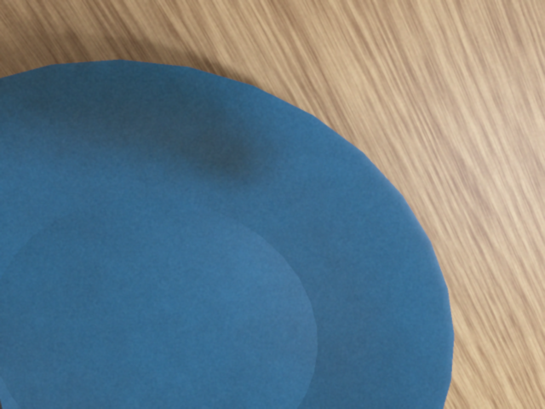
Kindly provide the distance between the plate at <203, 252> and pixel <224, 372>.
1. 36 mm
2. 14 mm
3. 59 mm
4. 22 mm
3

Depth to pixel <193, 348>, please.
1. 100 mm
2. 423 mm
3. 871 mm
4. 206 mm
4

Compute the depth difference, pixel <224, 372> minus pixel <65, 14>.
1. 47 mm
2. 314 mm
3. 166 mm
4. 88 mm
1

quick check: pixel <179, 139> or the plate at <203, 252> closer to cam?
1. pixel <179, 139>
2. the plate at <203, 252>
1

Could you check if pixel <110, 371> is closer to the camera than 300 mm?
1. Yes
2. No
1

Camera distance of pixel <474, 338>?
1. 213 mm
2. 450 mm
1

